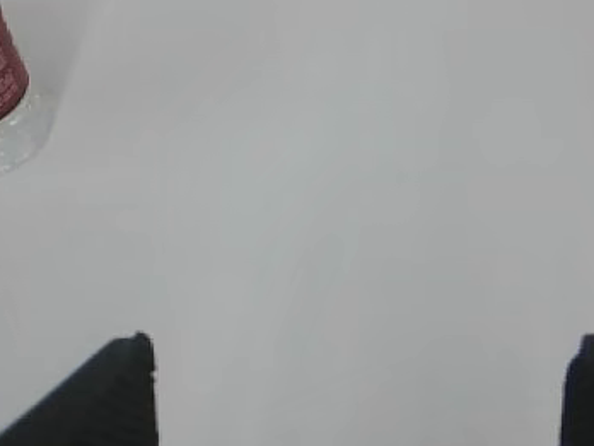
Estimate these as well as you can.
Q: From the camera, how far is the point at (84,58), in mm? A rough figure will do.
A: ~479 mm
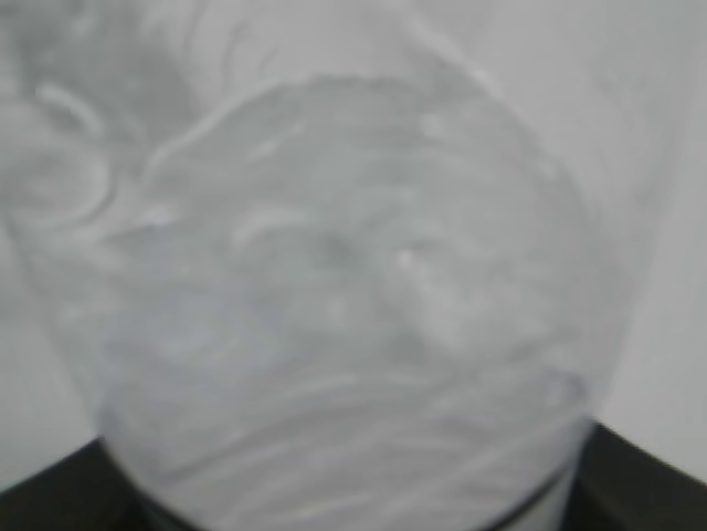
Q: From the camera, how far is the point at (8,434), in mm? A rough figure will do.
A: ~247 mm
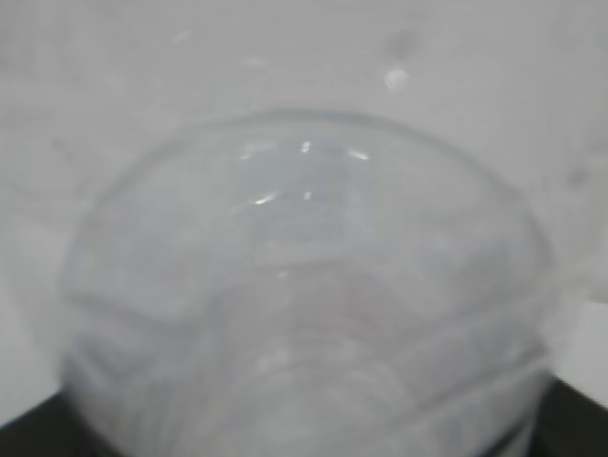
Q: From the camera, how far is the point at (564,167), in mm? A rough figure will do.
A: ~284 mm
